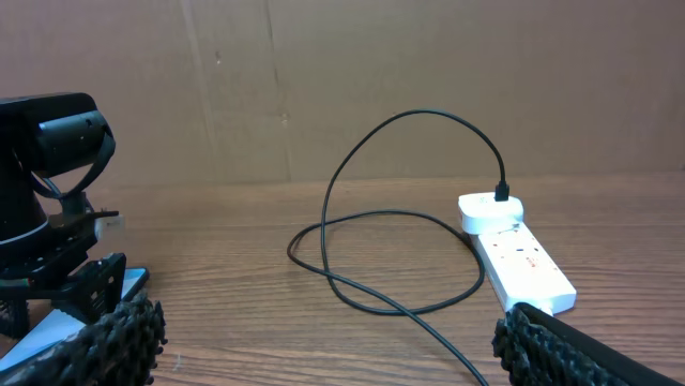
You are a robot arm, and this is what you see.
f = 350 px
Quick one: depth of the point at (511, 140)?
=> About 57.8 cm from the camera.
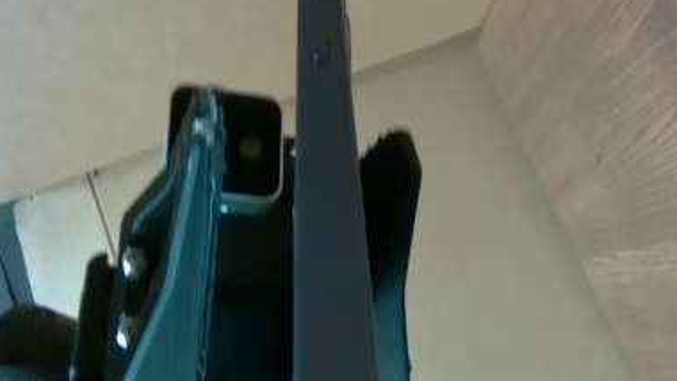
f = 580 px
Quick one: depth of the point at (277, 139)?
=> About 21.9 cm from the camera.
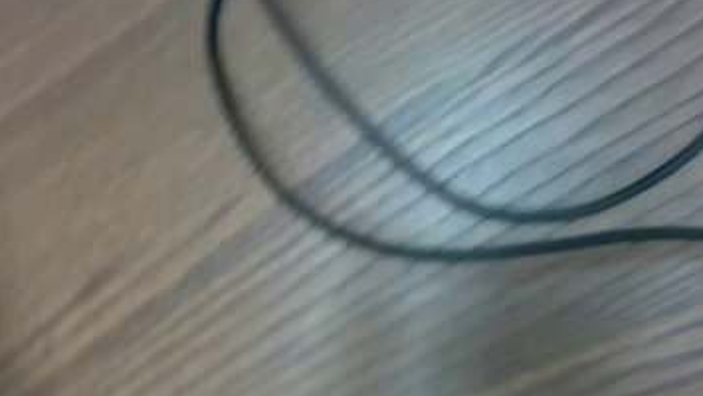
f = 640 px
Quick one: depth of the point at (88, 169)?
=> About 30.4 cm from the camera.
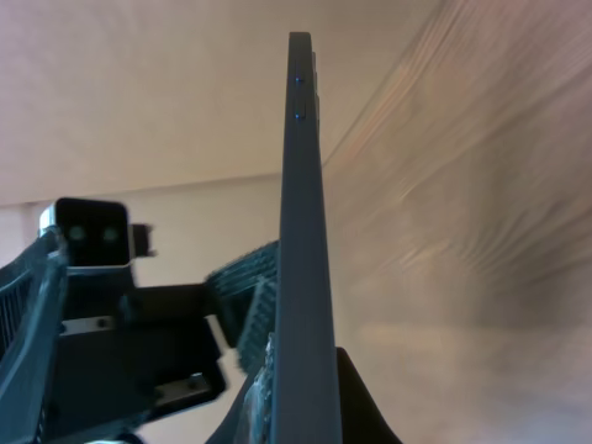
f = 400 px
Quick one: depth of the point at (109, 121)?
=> About 57.4 cm from the camera.
